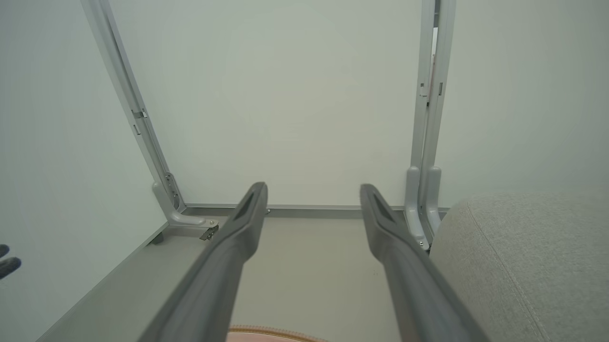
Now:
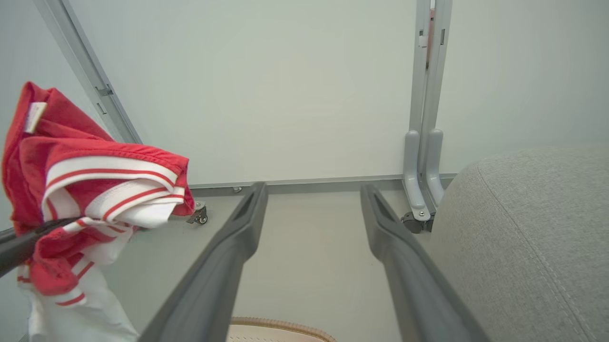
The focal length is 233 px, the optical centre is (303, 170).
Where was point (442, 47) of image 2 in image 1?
[440, 97]
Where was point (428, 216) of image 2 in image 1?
[427, 247]
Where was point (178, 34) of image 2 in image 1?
[213, 71]
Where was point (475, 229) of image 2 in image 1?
[463, 255]
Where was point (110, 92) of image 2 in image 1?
[143, 115]
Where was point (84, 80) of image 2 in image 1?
[125, 103]
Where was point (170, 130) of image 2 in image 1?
[193, 152]
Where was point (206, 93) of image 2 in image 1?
[231, 122]
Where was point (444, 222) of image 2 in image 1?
[438, 248]
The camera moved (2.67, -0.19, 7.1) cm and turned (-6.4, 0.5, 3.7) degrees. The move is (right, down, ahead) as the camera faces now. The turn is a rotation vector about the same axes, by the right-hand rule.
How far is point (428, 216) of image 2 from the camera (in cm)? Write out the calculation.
In image 1: (427, 247)
Lens distortion: small
Without the rotation = (427, 247) rotated by (6.4, -0.5, -3.7) degrees = (425, 211)
Parallax in y = 211 - 216 = -5 px, too small to triangulate
Estimated depth ≈ 63.1 cm
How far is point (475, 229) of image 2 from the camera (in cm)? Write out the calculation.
In image 1: (463, 255)
Lens distortion: small
Without the rotation = (463, 255) rotated by (6.4, -0.5, -3.7) degrees = (459, 216)
Parallax in x = 459 - 475 = -16 px
Pixels from centre = 459 - 303 = 156 px
Depth = (focal length * move right - pixels from centre * move ahead) / parallax = (233 * 2.67 - 156 * 7.1) / (-16) = (622.11 - 1107.6) / (-16) = -485.49 / (-16) = 30.3 cm
